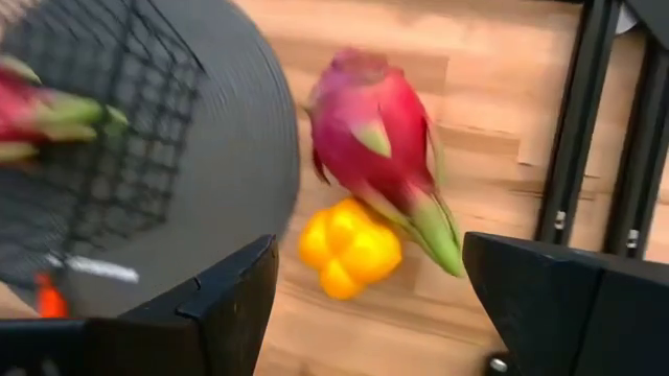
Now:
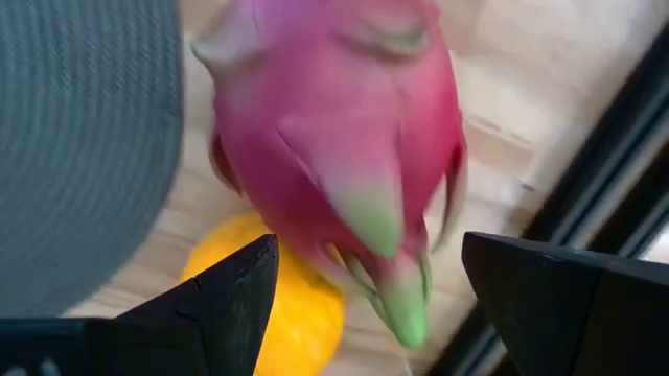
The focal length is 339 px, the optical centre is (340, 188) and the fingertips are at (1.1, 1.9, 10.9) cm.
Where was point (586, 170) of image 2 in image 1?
[565, 141]
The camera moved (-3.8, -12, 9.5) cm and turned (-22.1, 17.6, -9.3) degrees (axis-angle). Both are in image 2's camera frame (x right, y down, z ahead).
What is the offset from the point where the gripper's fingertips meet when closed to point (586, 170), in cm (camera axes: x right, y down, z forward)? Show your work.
In image 1: (565, 141)
Lens distortion: small
Corrected for the turn = (565, 141) rotated by (22.1, -17.6, 9.3) degrees = (466, 41)
Shift in y = 41 - 170 = -129 px
Pixels from centre = 41 - 188 = -147 px
Depth = (focal length × move down - pixels from centre × move ahead) / shift = (339 × (-12) - (-147) × 9.5) / (-129) = (-4068 - (-1396.5)) / (-129) = -2671.5 / (-129) = 20.7 cm
Right of the camera ≈ 15.2 cm
Down from the camera ≈ -1.1 cm
Offset = (right, down, depth) - fingertips = (15.2, -1.1, 20.7) - (1.1, 1.9, 10.9) = (14.1, -3.0, 9.8) cm
If I closed now, would that point be between the fingertips? no
